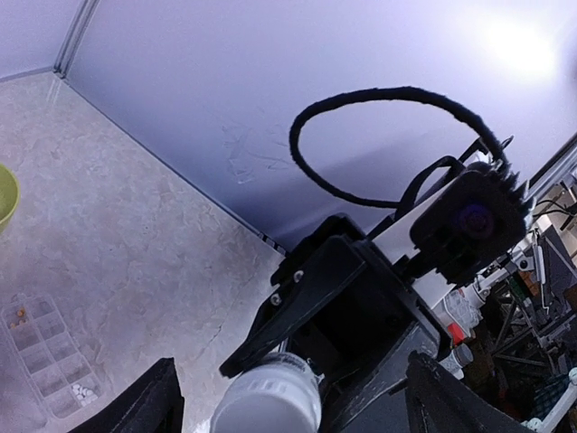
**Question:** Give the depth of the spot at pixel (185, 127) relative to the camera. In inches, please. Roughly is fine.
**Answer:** I'd estimate 25in.

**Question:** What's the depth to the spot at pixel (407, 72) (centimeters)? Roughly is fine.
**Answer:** It's 52cm away.

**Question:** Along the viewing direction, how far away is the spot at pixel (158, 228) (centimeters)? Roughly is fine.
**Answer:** I'd estimate 47cm.

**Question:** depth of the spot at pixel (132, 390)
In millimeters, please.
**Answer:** Approximately 70mm.

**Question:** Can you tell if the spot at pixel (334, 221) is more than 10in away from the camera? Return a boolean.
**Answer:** false

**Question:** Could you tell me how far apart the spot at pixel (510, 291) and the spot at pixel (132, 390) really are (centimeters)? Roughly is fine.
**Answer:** Close to 421cm.

